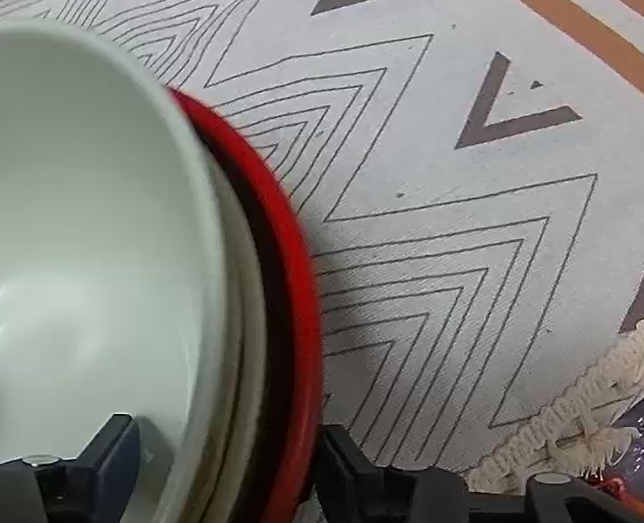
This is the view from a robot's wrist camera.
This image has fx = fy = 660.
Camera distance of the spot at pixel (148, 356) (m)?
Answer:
0.150m
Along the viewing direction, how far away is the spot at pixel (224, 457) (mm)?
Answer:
99mm
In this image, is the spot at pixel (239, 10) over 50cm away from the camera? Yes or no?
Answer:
no
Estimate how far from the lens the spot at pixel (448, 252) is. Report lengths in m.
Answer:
0.203m
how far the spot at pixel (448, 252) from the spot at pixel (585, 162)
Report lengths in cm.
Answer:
5.8cm
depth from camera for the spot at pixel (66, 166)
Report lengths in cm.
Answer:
14.5cm
